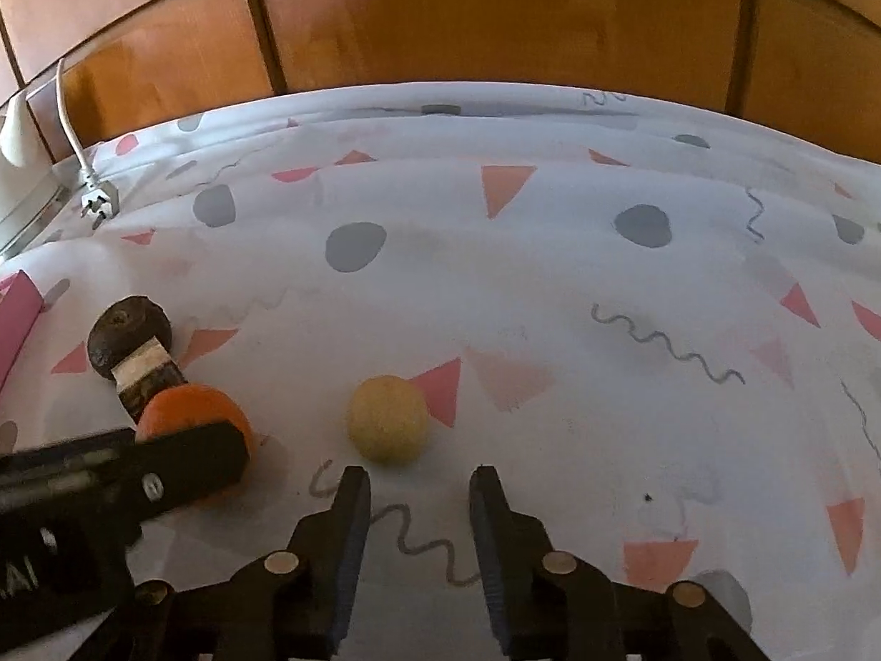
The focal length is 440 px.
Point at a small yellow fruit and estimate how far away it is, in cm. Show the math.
Position in the image: (387, 429)
Edge pixels: (388, 375), (388, 466)
Apparent size = 466 - 375 = 91 px
True size ≈ 2.8 cm
Distance from the camera = focal length × true size / apparent size = 440 × 2.8 / 91 = 13.5 cm
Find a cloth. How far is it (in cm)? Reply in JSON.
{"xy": [572, 292], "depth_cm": 16.8}
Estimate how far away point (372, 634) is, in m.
0.10
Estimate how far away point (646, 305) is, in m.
0.16
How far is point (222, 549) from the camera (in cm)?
11.7
